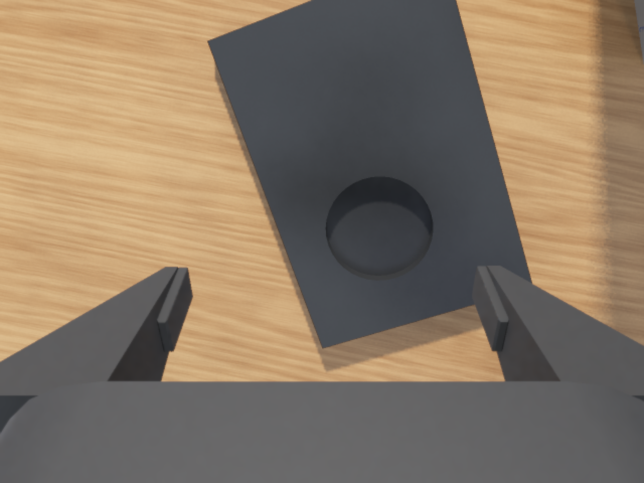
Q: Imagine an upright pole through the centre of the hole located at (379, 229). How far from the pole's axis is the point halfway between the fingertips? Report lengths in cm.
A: 1.7 cm
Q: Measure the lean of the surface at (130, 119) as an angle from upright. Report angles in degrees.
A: 90°
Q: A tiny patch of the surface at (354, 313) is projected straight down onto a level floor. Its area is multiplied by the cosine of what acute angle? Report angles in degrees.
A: 0°
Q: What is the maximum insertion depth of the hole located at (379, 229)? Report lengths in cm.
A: 0.7 cm
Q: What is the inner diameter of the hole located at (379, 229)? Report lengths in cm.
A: 4.5 cm
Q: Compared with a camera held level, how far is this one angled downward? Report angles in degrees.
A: 75°
